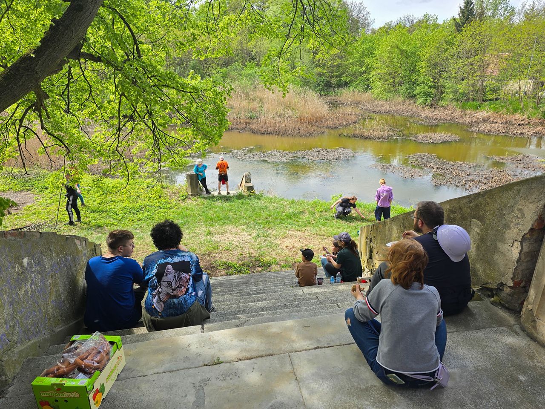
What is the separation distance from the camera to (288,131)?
84.8 feet

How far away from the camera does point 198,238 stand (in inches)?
349

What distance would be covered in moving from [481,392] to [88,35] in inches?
330

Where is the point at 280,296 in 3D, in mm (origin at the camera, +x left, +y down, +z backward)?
(-117, 1297, -4695)

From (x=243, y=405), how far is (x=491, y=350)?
193 cm

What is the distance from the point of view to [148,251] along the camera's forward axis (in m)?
7.95

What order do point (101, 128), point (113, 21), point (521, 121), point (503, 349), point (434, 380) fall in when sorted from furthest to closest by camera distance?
point (521, 121)
point (101, 128)
point (113, 21)
point (503, 349)
point (434, 380)

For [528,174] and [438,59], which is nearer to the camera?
[528,174]

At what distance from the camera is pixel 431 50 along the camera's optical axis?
38312 mm

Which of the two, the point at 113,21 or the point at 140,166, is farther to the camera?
the point at 140,166

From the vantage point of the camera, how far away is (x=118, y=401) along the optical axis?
6.96 feet

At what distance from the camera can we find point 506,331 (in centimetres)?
277

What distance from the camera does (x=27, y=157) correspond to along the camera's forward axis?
15.3 metres

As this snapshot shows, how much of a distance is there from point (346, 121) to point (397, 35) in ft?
75.2

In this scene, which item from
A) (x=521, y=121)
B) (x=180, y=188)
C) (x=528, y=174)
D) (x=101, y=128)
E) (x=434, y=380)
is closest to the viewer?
(x=434, y=380)

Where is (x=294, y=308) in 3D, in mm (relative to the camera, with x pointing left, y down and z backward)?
(-266, 1239, -3953)

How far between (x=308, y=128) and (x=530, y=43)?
2209cm

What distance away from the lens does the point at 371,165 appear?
1891 centimetres

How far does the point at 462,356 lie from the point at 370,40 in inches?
2145

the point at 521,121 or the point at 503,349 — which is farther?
the point at 521,121

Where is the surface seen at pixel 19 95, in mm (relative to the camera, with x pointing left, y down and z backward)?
(2711, -1165, -3557)

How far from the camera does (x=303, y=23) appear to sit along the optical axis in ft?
22.2

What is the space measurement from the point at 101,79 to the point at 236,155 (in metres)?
12.7
